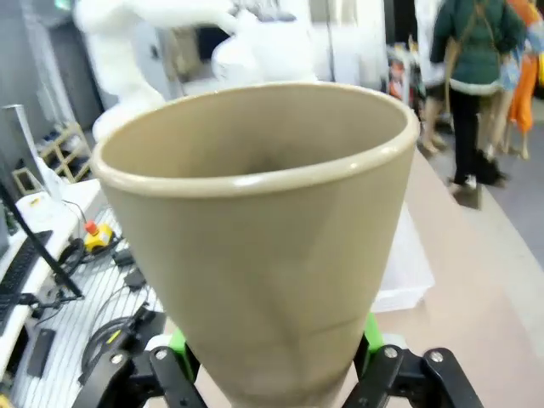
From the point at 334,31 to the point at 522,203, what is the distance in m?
2.97

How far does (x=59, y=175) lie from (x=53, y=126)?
24.12 inches

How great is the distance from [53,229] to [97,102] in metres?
4.16

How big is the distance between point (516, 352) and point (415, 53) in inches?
115.93

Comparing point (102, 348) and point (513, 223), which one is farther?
point (513, 223)

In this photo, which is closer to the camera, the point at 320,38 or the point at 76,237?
the point at 76,237

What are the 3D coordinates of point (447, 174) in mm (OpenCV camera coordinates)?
(1342, -304, 2156)

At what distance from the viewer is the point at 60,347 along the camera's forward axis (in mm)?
596

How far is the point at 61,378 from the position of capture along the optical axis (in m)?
0.53

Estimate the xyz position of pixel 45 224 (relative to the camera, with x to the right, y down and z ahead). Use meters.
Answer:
(-0.856, 0.042, 0.918)

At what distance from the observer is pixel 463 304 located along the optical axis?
0.42 m

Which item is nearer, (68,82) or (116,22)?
(116,22)

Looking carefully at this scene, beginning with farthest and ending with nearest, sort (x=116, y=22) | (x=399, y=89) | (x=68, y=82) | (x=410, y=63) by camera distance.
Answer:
(x=68, y=82)
(x=399, y=89)
(x=410, y=63)
(x=116, y=22)

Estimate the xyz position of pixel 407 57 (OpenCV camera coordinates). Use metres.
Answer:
(1.228, -1.462, 2.456)

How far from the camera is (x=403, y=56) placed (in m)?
2.52

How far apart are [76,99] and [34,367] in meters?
4.32

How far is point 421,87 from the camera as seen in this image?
2.50 m

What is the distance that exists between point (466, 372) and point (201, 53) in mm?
3879

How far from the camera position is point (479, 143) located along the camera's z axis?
1.93 metres

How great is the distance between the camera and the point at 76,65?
3456mm

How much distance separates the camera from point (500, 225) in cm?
162.6

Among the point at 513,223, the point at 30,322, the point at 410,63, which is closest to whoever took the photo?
the point at 30,322

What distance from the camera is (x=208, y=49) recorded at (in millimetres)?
3304
